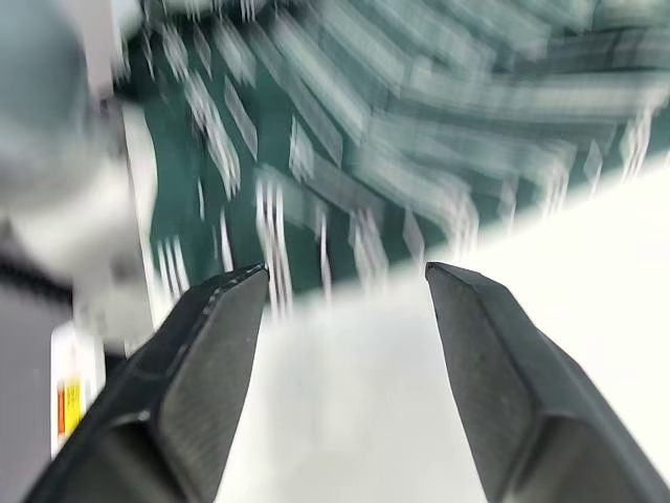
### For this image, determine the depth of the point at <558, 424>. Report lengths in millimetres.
It's 51 mm away.

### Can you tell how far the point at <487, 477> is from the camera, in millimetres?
The point at <487, 477> sits about 63 mm away.

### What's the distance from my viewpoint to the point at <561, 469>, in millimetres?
The camera is 53 mm from the point at <561, 469>.

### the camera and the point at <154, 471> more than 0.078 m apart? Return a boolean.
False

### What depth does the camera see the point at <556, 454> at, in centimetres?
Its depth is about 5.3 cm.

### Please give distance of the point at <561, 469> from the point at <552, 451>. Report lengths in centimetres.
My estimate is 0.3 cm.

